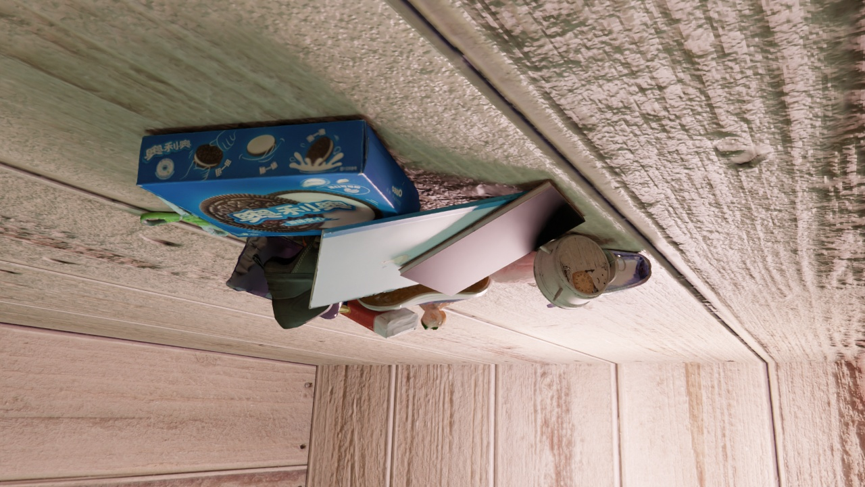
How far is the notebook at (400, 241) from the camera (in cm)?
73.9
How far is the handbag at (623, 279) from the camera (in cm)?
100.7
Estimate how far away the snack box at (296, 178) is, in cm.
66.4
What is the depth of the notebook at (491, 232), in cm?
77.2
